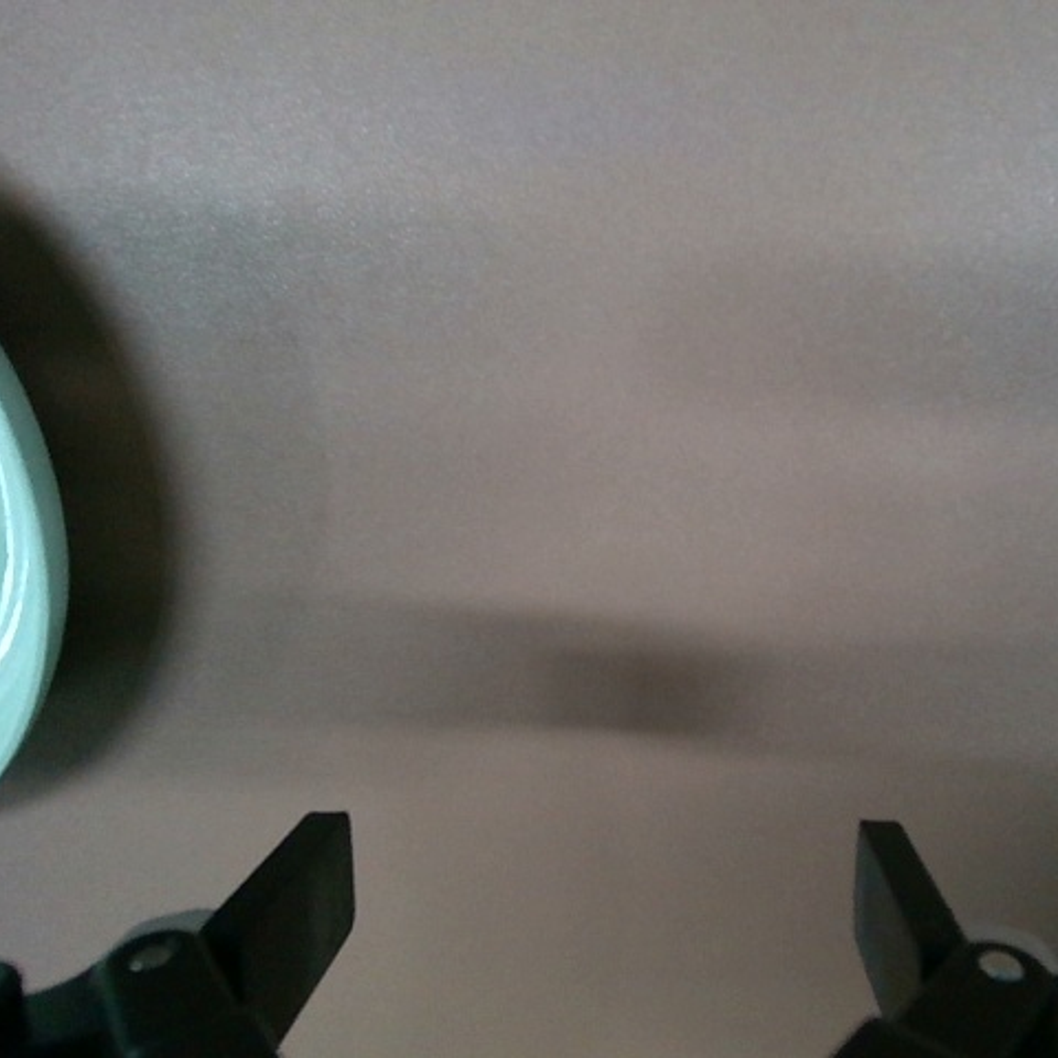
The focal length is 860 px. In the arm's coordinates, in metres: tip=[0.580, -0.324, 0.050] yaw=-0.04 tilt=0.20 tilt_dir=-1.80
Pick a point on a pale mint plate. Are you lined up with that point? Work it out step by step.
Pale mint plate: at (27, 552)
Spot straight below the gripper: (626, 719)
Error right in the image ≈ -0.122 m
Error up in the image ≈ 0.055 m
Image right, in the arm's axes = (cos(yaw), sin(yaw)) = (cos(-0.04), sin(-0.04)) = (0.999, -0.040)
Image up, in the arm's axes = (-sin(yaw), cos(yaw)) = (0.040, 0.999)
Move = error right × image right + error up × image up = -0.122 × (0.999, -0.040) + 0.055 × (0.040, 0.999) = (-0.120, 0.060) m
New position = tip + move = (0.580, -0.324) + (-0.120, 0.060) = (0.460, -0.264) m
Length of the move = √((-0.120)² + 0.060²) = 0.134 m
Lined up (within 0.02 m)? 0.134 ≥ 0.02, so no
